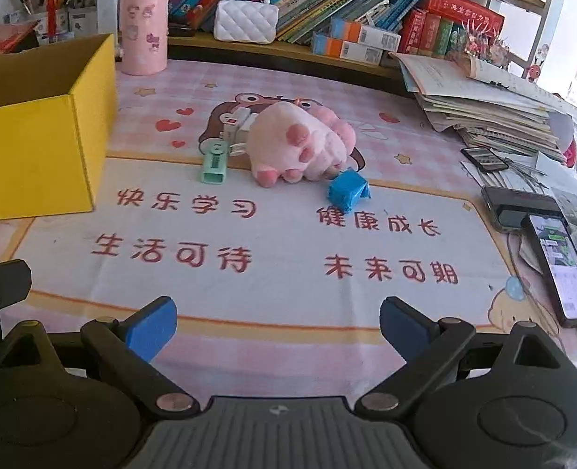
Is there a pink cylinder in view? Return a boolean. True
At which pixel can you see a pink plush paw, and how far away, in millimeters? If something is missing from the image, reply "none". (302, 146), 331 millimetres
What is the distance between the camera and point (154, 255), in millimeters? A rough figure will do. 276 millimetres
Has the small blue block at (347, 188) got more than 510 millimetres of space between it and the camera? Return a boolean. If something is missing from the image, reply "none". False
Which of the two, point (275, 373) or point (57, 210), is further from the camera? Point (57, 210)
